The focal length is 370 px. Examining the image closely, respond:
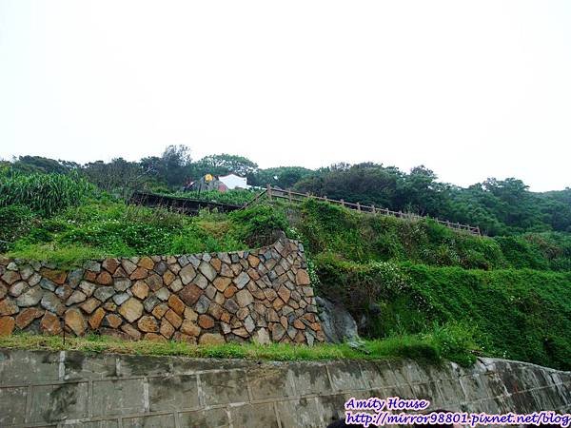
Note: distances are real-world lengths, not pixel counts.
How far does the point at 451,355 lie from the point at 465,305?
18.6 ft

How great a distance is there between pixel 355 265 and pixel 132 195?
10.4m

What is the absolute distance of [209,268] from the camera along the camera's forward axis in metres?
7.99

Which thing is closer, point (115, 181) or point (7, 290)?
point (7, 290)

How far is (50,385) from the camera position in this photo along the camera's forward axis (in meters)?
3.95

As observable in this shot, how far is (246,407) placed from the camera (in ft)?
15.6

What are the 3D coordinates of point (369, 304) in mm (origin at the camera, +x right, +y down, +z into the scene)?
(2388, 2576, 10617)

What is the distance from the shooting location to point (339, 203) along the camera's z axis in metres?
18.2

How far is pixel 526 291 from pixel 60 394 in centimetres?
1702

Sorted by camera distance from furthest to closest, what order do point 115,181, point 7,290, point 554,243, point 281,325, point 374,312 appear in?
1. point 554,243
2. point 115,181
3. point 374,312
4. point 281,325
5. point 7,290

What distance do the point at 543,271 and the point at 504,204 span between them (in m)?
19.0

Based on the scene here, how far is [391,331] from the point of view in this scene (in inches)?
368

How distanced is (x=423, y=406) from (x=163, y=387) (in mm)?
4461

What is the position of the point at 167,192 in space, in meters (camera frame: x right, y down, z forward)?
(-8.07, -1.46, 25.52)

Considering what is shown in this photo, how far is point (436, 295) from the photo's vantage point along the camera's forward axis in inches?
478

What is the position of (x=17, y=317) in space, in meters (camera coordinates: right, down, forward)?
(-4.14, 1.60, 5.79)

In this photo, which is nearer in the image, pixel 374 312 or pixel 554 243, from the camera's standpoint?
pixel 374 312

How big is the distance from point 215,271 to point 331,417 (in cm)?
384

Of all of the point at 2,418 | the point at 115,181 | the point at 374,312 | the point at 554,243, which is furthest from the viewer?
the point at 554,243

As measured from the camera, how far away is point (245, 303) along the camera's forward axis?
318 inches

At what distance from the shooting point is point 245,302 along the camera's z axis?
26.6 ft

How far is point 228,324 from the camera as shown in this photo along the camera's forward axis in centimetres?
757

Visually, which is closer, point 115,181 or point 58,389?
point 58,389
